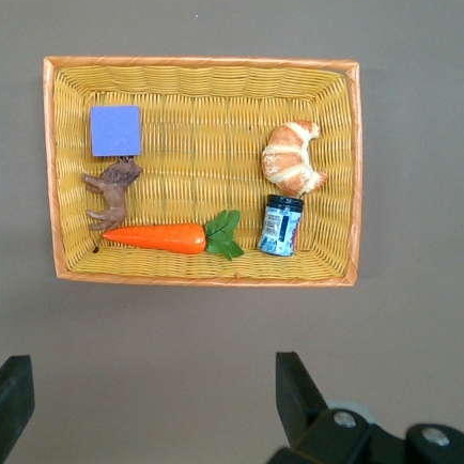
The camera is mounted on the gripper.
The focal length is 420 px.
sideways offset of the yellow tray at pixel (x=203, y=61) from fingertips:
4cm right
EE vertical move in image to aim at the yellow tray at pixel (x=203, y=61):
up
depth reading for the yellow tray at pixel (x=203, y=61):
50cm
